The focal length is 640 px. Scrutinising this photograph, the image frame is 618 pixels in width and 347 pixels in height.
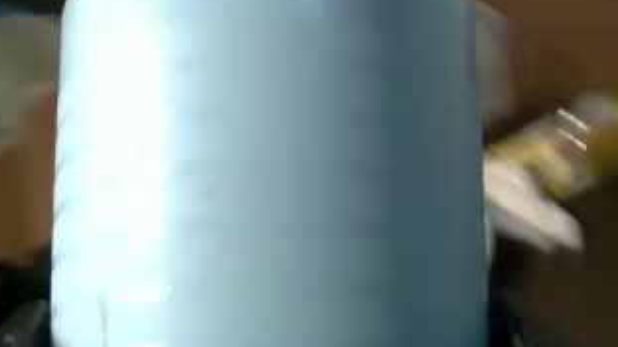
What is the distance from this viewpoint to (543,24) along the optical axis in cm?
64.0

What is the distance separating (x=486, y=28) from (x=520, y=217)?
156mm

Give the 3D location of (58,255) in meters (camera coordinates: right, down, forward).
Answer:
(-0.035, 0.011, 0.089)

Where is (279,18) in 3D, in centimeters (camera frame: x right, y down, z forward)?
(-0.4, -1.9, 7.8)

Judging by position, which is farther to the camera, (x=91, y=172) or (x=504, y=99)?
(x=504, y=99)

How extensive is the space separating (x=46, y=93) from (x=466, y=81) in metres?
1.006

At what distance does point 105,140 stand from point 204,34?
0.063ft

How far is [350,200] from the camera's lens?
7.8 centimetres

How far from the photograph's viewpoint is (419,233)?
0.271 ft

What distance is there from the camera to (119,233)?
0.261 feet

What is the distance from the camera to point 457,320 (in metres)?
0.086

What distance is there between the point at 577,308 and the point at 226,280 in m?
0.433

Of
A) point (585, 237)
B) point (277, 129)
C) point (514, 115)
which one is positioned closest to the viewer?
point (277, 129)

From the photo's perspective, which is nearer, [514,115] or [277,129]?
[277,129]

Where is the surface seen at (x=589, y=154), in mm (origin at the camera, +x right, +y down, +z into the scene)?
(207, -15, 483)

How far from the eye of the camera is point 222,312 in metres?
0.075

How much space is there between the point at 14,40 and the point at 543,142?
0.768 m

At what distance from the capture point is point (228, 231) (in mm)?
76

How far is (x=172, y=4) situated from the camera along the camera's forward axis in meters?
0.079

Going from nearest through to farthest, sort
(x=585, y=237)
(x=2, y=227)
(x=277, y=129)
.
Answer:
1. (x=277, y=129)
2. (x=585, y=237)
3. (x=2, y=227)

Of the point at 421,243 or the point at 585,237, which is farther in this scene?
the point at 585,237

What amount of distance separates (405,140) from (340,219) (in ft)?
0.046

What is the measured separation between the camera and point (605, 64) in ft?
1.902
